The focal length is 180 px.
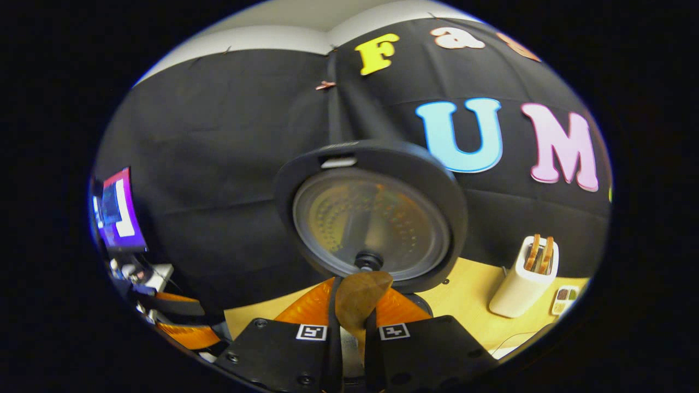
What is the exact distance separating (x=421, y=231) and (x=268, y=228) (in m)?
0.877

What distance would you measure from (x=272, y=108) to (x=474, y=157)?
960mm

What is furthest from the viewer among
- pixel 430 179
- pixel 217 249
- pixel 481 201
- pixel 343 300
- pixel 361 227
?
pixel 217 249

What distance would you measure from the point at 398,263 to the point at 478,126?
664 mm

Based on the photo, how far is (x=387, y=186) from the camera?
0.149m

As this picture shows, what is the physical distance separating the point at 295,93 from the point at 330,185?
93.2cm

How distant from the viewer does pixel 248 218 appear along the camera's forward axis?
2.540ft

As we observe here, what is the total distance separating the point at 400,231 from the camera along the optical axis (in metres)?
0.181

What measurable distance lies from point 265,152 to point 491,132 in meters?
1.012

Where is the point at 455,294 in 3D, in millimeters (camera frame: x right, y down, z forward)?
(344, 352, 426)

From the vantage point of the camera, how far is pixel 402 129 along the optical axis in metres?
0.656

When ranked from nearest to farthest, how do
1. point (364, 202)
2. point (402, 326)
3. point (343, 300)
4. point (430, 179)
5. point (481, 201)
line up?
point (402, 326), point (343, 300), point (430, 179), point (364, 202), point (481, 201)

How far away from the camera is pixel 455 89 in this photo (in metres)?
0.452

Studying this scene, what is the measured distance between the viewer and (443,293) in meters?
0.450

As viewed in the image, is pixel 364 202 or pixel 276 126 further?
pixel 276 126

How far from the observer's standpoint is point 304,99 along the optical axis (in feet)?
2.614

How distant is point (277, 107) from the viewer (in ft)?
2.403

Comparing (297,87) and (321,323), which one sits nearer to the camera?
(321,323)

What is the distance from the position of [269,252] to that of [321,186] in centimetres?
90.0

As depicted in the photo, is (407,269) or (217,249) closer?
(407,269)

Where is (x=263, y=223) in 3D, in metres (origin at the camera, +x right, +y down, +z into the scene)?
(-0.463, 0.136, 0.840)

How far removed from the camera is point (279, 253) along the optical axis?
929 millimetres

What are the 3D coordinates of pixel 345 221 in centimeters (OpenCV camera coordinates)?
(-0.7, 2.7, 20.1)
